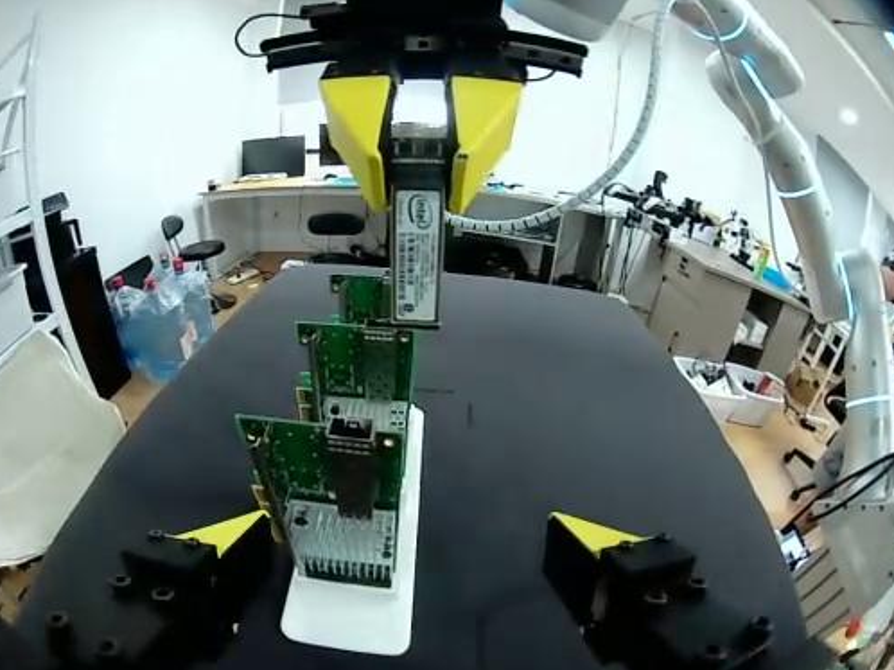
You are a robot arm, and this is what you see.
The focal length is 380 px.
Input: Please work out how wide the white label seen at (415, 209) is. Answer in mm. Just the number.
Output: 14
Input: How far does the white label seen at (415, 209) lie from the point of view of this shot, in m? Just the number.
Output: 0.109
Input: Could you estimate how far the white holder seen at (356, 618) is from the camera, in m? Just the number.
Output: 0.198
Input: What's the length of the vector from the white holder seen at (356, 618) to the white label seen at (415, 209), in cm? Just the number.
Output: 22.2
